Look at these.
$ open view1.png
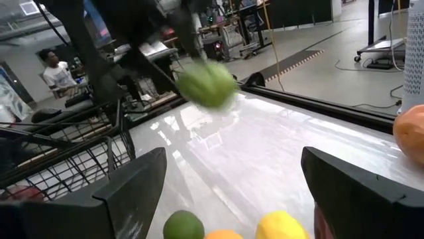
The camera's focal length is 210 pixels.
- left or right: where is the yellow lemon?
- Right
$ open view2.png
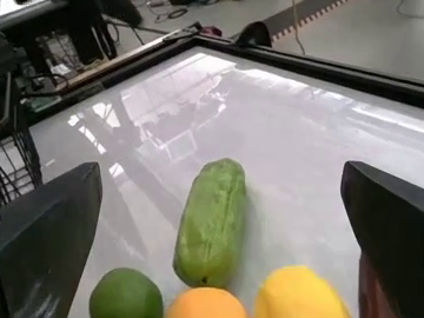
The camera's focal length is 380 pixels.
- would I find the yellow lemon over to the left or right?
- Right
